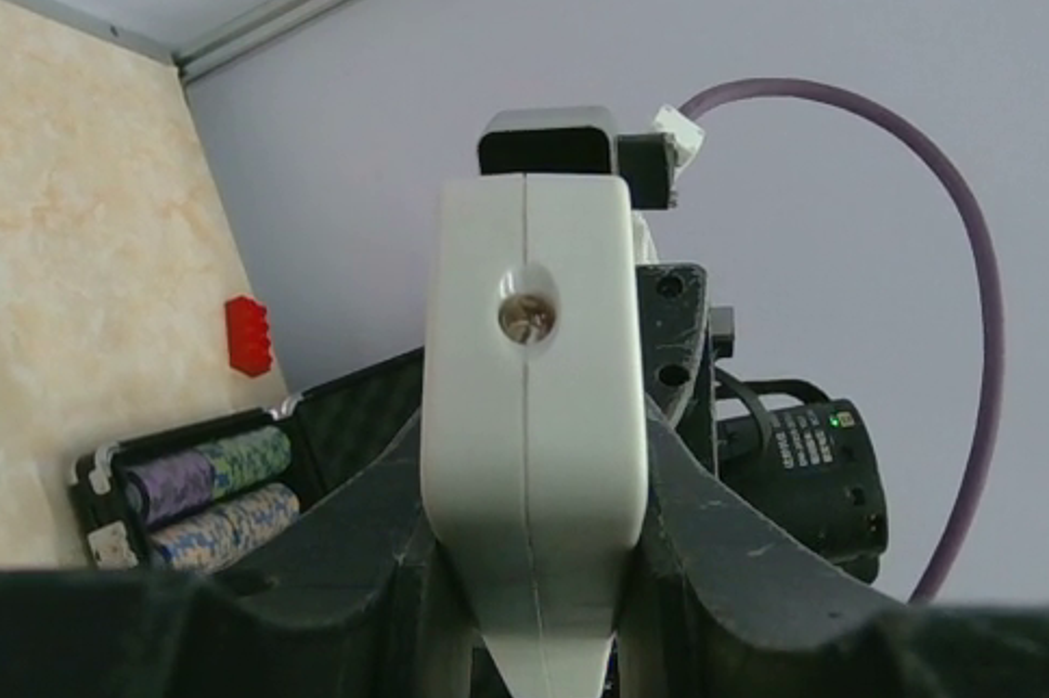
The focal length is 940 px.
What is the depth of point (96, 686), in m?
0.032
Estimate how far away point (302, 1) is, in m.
0.913
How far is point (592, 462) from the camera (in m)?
0.083
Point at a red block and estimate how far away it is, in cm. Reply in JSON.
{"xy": [248, 330], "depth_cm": 79.8}
